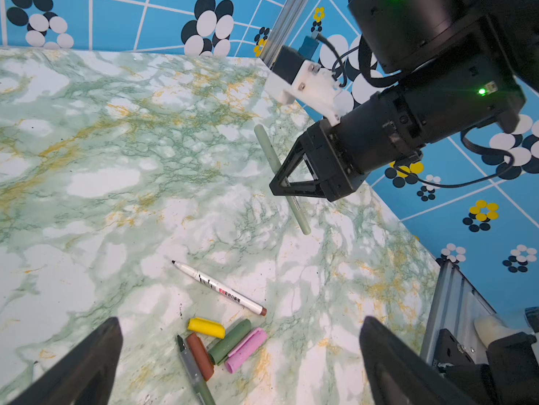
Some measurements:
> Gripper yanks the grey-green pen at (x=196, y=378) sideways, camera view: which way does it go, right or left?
Right.
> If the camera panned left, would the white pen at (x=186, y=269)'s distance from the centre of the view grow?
No.
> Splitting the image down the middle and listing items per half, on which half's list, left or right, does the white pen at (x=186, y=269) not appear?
Right.
